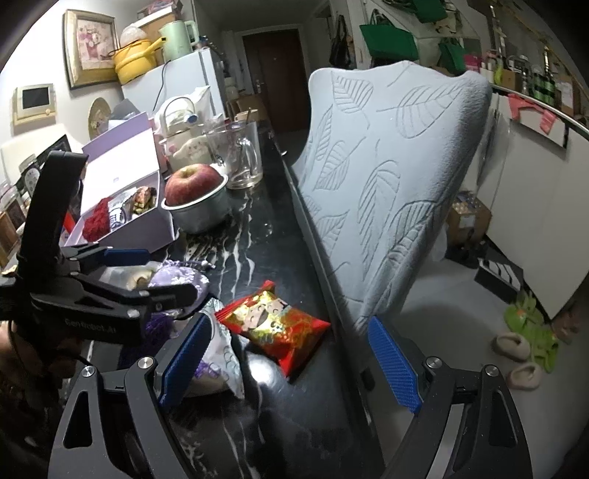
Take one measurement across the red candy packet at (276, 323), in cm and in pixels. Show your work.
Real size: about 6.1 cm
Opposite edges: (244, 297), (310, 352)
Apparent size = sqrt((310 - 244)^2 + (352 - 297)^2) = 86 px
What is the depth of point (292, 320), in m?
0.149
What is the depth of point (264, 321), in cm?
14.7
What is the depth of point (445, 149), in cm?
17.1
